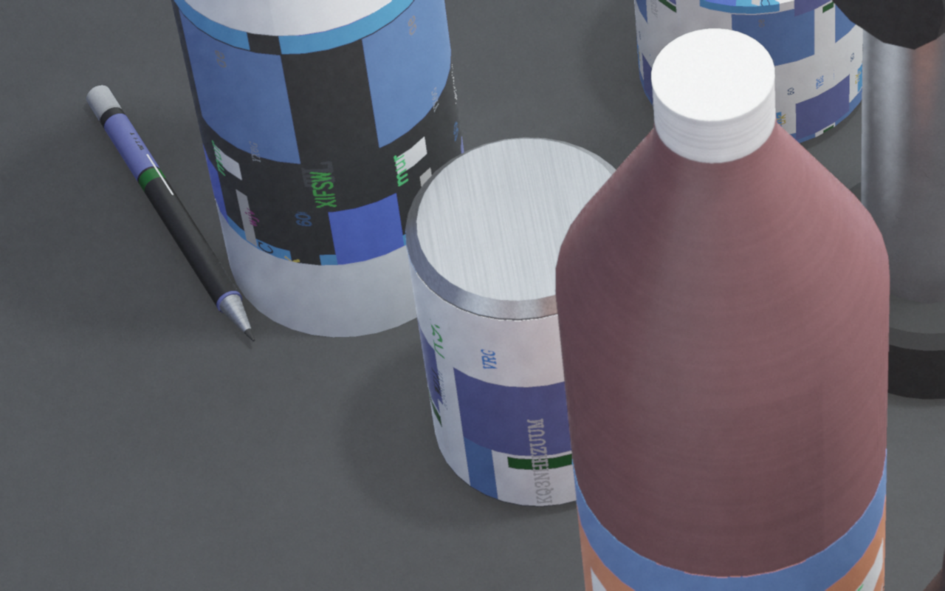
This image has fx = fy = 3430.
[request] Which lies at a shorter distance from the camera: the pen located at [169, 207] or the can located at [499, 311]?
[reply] the can
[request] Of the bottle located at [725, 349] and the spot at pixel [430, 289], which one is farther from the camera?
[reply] the spot at pixel [430, 289]
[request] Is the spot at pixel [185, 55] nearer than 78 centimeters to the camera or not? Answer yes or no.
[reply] no
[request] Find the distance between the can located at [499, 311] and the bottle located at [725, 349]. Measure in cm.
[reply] approx. 20.0 centimeters
